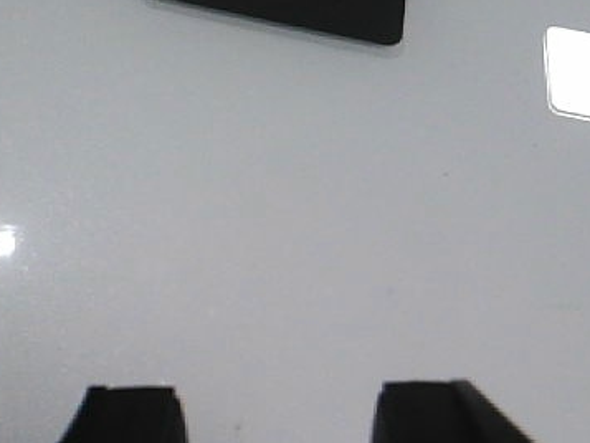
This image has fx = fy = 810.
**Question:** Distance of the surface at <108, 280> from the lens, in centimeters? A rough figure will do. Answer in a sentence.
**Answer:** I'd estimate 38cm.

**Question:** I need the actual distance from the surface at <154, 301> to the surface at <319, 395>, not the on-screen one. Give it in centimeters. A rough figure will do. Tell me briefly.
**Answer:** ~9cm

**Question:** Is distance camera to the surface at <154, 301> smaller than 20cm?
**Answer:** nope

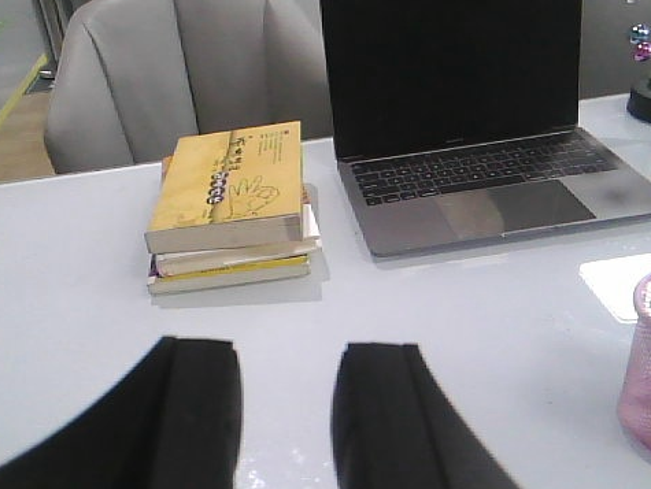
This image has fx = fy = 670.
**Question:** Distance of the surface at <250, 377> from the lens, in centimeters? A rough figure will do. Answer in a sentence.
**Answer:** I'd estimate 53cm.

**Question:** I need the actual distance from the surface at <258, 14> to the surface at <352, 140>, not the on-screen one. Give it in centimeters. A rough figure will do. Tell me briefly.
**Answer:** ~40cm

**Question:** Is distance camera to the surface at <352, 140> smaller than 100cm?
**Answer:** yep

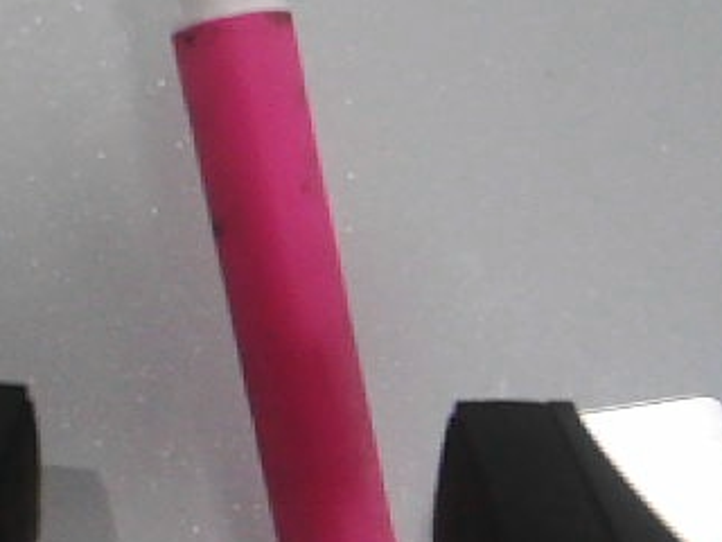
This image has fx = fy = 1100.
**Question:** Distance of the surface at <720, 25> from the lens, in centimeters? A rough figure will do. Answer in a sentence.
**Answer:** I'd estimate 16cm.

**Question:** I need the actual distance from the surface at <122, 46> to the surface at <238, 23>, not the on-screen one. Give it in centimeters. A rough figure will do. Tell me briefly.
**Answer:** ~2cm

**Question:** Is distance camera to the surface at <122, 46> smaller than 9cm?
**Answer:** nope

